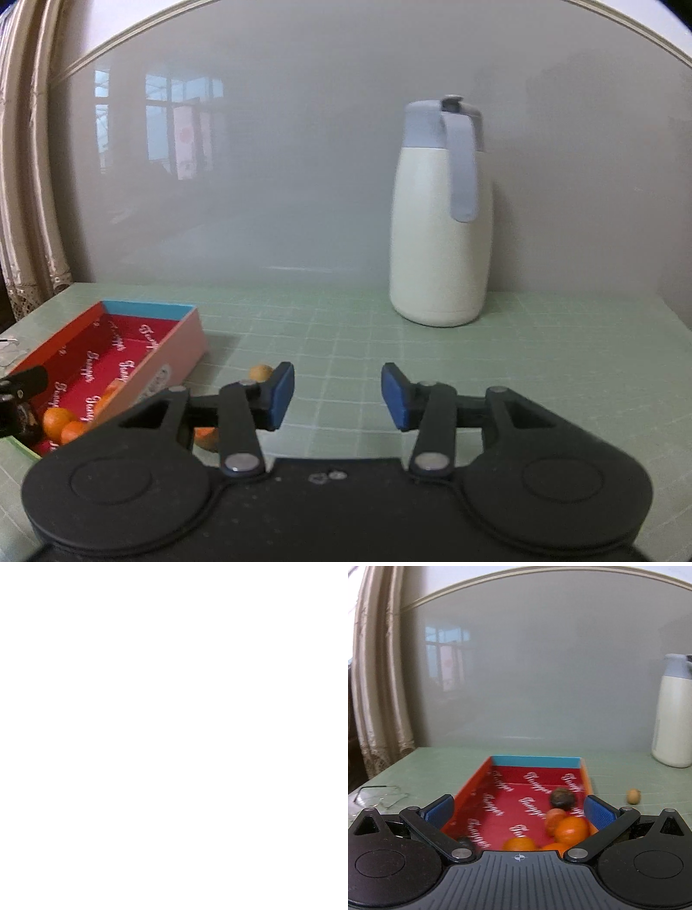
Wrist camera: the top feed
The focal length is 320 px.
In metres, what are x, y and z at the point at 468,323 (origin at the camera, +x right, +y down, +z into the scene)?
(0.169, 0.037, 0.393)

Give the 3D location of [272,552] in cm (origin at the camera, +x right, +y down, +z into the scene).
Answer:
(-1.0, 3.8, 3.5)

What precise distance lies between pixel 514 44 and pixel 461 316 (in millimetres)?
434

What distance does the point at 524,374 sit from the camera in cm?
29.2

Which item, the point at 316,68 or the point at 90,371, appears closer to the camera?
the point at 90,371

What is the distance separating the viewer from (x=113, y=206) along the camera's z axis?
1.811 feet

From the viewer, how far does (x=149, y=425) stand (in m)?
0.074

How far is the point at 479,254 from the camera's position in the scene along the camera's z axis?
353 mm

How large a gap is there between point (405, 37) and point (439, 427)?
0.510 meters

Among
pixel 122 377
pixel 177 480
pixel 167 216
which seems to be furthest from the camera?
pixel 167 216

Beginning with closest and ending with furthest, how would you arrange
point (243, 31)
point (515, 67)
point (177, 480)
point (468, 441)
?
1. point (177, 480)
2. point (468, 441)
3. point (515, 67)
4. point (243, 31)

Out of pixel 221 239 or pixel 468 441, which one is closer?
pixel 468 441

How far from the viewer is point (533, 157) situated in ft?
1.298

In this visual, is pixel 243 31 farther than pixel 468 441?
Yes

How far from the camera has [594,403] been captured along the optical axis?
0.234 m

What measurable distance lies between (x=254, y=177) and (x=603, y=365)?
567 mm

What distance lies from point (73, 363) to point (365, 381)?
1.174 ft

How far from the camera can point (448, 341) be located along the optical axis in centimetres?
36.2

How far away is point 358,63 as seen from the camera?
388 millimetres

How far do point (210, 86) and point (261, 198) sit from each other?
0.225 meters

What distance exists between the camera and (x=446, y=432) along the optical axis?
0.068 meters

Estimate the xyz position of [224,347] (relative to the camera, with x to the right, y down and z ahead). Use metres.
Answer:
(-0.139, 0.063, 0.370)

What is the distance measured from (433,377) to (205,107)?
1.750ft
